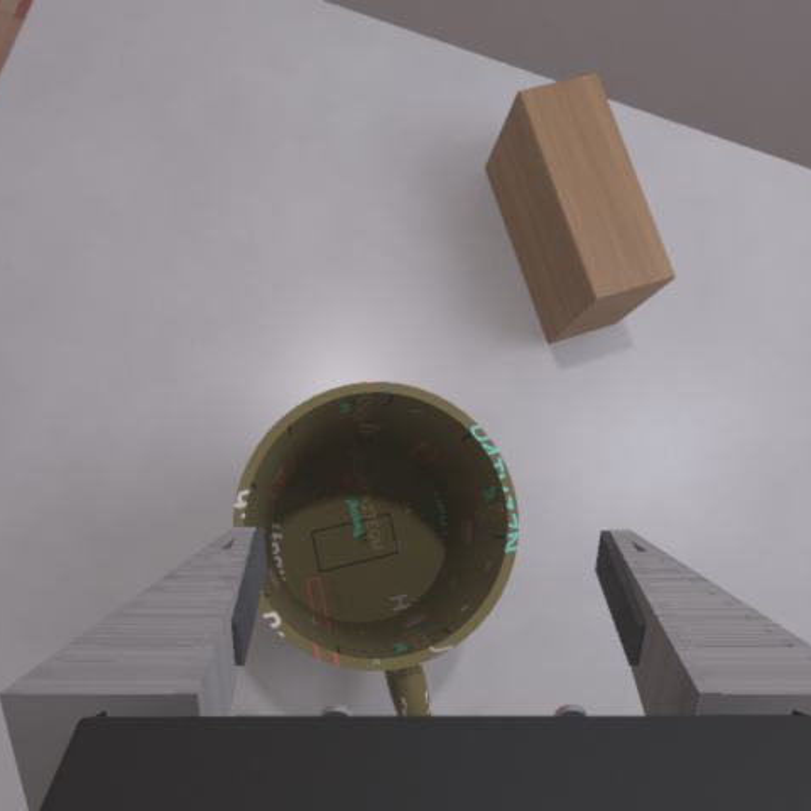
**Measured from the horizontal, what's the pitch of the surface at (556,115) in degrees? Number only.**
0

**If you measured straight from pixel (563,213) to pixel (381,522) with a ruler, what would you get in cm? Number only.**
16.1

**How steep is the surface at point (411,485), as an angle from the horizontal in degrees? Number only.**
0

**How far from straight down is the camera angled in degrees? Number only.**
12

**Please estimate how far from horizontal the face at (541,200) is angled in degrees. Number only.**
90

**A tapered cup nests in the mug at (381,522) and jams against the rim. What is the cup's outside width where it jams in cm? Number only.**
8.7

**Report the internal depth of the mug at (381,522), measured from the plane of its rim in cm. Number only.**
11.2

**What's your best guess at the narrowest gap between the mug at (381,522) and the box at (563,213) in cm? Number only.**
8.5

